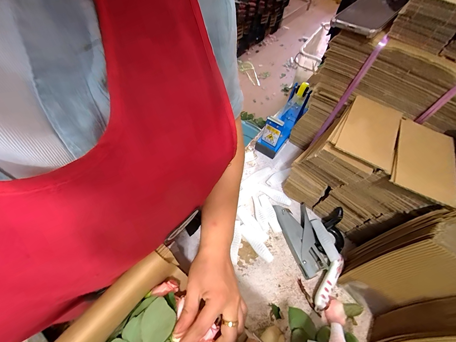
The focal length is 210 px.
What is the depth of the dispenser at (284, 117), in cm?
54.4
